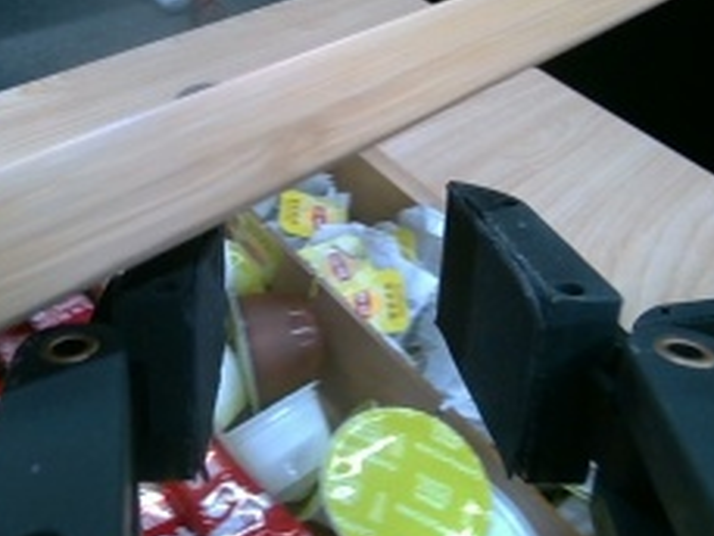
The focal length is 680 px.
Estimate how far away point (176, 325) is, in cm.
7.2
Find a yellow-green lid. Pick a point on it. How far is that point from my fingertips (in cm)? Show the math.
Where the fingertips would meet: at (326, 244), depth ≈ 11.4 cm
Yellow-green lid: at (406, 493), depth ≈ 20.4 cm
Ahead = object depth − fingertip depth = 20.4 − 11.4 = 9.0 cm
Right of the fingertips ≈ 3.2 cm
Down from the fingertips ≈ 8.2 cm
Distance = √(ahead² + right² + down²) = √(9.0² + 3.2² + 8.2²) = 12.6 cm
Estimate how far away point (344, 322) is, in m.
0.263
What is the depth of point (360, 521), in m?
0.198
